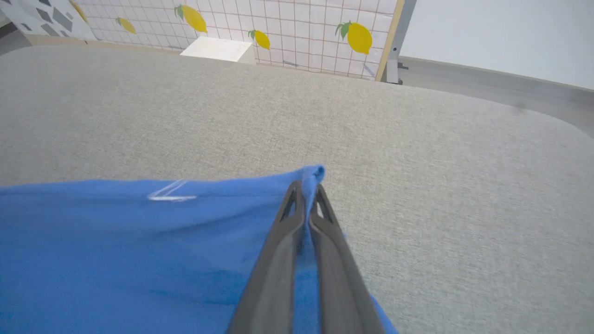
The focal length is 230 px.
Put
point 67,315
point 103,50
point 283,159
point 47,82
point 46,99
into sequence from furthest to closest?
point 103,50
point 47,82
point 46,99
point 283,159
point 67,315

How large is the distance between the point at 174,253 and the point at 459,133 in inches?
12.25

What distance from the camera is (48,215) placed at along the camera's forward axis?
17.7cm

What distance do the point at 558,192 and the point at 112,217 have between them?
407mm

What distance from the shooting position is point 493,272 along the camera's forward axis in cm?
17.2

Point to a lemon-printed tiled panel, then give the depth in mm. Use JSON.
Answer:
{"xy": [301, 28], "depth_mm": 741}

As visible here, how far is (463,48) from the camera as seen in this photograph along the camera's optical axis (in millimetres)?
811

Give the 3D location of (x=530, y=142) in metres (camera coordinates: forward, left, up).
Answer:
(0.260, -0.271, 0.028)

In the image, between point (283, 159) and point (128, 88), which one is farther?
point (128, 88)

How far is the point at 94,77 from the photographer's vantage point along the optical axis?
329 millimetres

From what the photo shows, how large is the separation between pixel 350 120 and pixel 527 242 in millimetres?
197

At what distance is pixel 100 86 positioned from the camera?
1.022ft

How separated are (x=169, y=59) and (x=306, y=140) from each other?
28.5 centimetres

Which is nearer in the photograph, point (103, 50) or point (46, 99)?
point (46, 99)

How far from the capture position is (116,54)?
38.1 centimetres

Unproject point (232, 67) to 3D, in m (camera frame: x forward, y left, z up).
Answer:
(0.352, 0.102, 0.154)

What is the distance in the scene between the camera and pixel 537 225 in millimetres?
195

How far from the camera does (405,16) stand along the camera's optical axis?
749 millimetres
